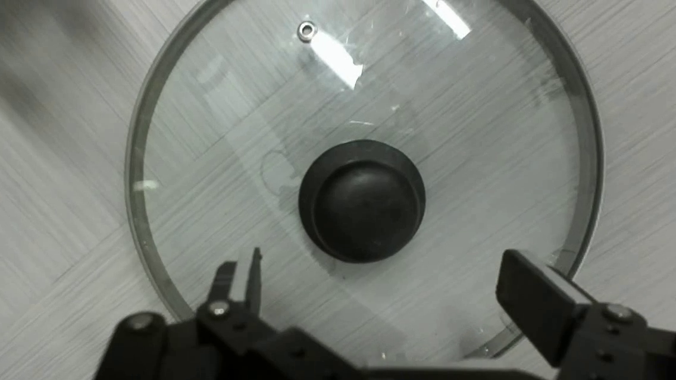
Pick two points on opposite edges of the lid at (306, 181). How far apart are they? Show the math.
True size ≈ 25.5 cm
Edge pixels: (127, 181), (601, 181)
Apparent size = 601 - 127 = 474 px
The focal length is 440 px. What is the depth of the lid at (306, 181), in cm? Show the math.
Distance = focal length × true size / apparent size = 440 × 25.5 / 474 = 23.7 cm
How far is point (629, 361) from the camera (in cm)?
9.1
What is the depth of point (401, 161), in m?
0.201
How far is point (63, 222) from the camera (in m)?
0.256
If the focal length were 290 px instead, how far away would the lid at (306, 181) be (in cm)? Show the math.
Distance = focal length × true size / apparent size = 290 × 25.5 / 474 = 15.6 cm
